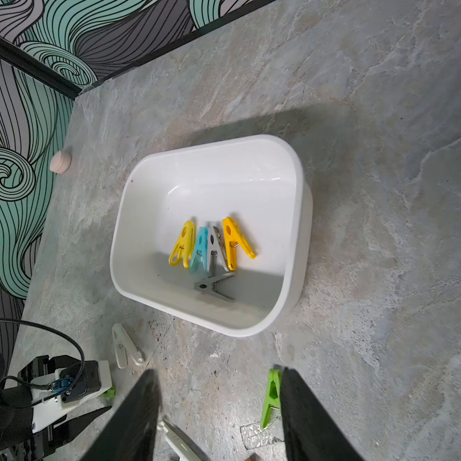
[request] If a detector's box slid from the green clothespin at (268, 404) onto the yellow pin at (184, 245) by mistake, did it slide right or left?
1. right 2. left
[reply] 2
[request] To tow the yellow pin over to the green clothespin, which way should the robot drag it, left or right?
1. left 2. right
[reply] 2
